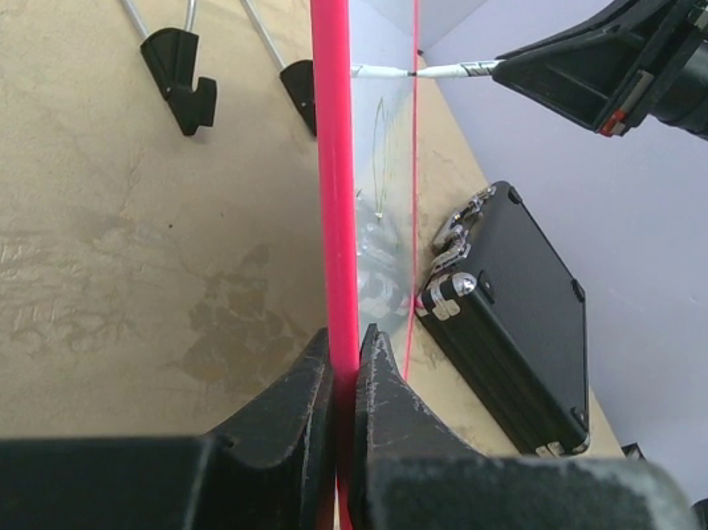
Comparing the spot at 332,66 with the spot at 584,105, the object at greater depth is the spot at 584,105.
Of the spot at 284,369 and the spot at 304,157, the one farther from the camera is the spot at 304,157.
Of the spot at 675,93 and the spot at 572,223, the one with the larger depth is the spot at 572,223.
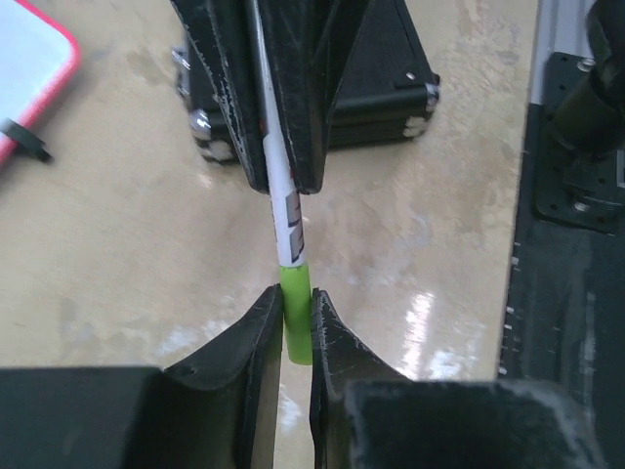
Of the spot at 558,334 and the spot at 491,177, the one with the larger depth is the spot at 491,177.
